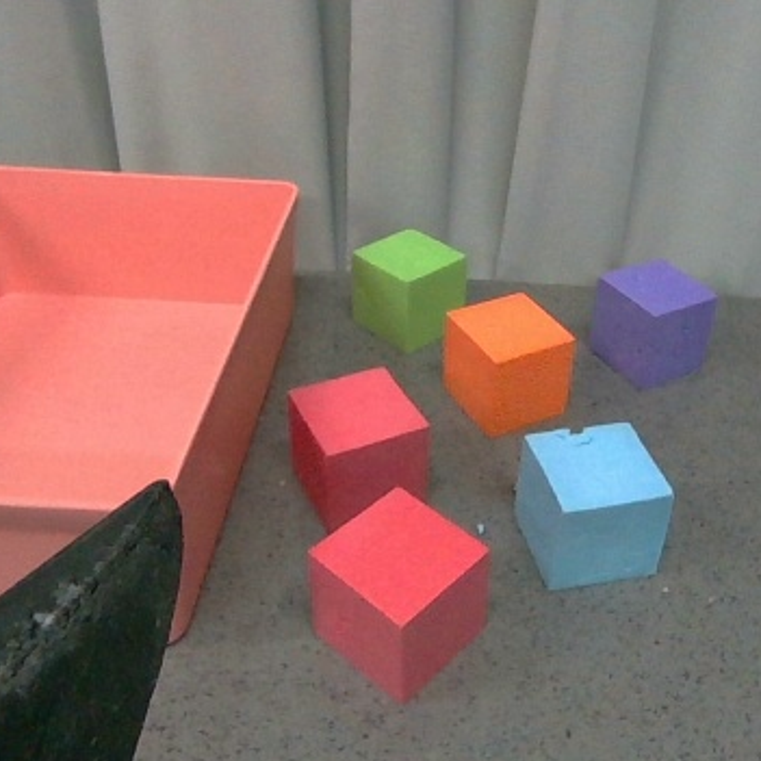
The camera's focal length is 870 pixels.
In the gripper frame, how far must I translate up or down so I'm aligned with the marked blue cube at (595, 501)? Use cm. down: 20.3cm
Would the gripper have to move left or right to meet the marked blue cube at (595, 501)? right
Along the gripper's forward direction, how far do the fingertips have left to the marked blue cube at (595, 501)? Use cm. 24.9cm
